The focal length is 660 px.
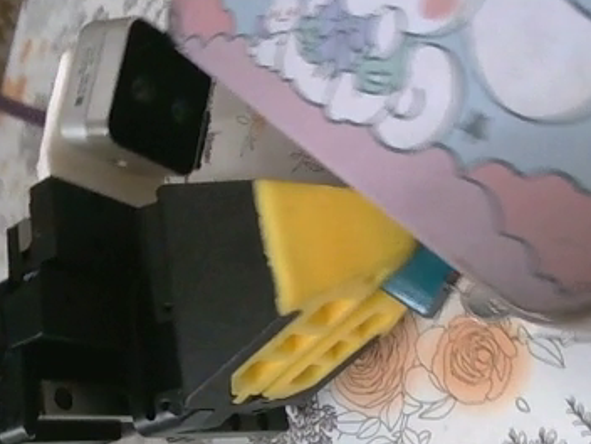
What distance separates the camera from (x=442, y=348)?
197mm

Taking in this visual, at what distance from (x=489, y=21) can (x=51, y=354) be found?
0.127 meters

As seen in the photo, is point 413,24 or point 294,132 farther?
point 294,132

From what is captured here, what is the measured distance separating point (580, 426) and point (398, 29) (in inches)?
4.22

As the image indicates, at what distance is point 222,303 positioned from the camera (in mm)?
160

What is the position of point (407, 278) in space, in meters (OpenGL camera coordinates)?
(0.027, -0.014, -0.160)

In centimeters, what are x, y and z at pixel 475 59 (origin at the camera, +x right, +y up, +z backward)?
(3.2, 2.9, -11.8)

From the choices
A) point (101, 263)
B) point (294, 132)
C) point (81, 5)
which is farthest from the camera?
point (81, 5)

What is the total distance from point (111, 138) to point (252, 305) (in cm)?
7.7

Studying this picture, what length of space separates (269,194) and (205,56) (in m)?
0.055

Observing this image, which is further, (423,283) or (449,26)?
(423,283)

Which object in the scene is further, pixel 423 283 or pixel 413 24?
pixel 423 283

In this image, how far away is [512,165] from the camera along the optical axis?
0.110m

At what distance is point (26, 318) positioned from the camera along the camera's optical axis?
160 mm

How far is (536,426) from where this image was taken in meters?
0.170

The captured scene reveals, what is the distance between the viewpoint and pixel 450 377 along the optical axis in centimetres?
19.3

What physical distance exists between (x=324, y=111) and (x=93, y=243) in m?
0.074

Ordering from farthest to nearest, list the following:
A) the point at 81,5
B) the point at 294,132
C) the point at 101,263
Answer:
the point at 81,5
the point at 101,263
the point at 294,132

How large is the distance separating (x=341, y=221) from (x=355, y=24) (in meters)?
0.045

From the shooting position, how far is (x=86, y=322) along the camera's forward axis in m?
0.169

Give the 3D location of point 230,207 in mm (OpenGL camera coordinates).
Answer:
(-16, 3, -166)

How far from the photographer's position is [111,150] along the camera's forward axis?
0.205 meters

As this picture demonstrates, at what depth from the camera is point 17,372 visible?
15.7cm
